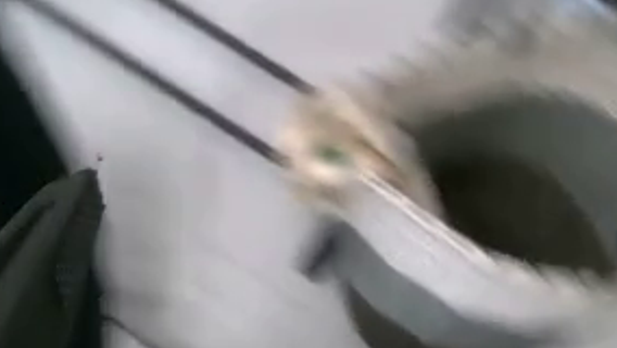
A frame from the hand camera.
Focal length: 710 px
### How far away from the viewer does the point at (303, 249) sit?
approx. 109.8 centimeters

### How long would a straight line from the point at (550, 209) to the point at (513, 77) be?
approx. 30.6 centimeters

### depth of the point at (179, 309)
approx. 102.1 centimeters

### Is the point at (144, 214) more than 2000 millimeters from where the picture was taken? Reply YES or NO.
NO

